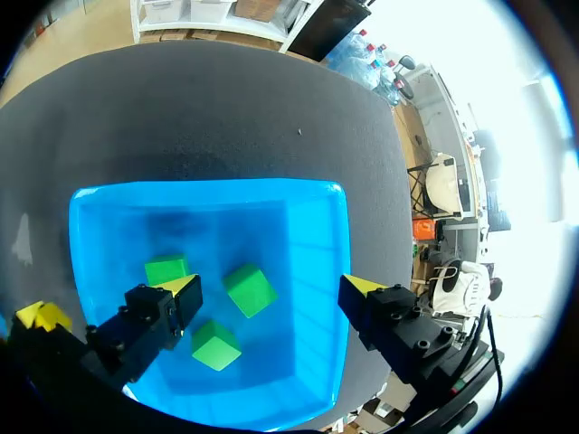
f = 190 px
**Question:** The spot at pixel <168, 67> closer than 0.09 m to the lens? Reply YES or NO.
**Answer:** NO

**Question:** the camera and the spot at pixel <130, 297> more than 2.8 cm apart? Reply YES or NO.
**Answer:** YES

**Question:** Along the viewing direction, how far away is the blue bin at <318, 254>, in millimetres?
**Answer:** 134 mm

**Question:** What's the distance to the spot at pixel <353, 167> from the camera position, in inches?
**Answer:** 8.8 in

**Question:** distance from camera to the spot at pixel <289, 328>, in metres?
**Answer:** 0.168 m

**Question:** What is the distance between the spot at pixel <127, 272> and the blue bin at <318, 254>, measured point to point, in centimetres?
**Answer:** 15.9 cm

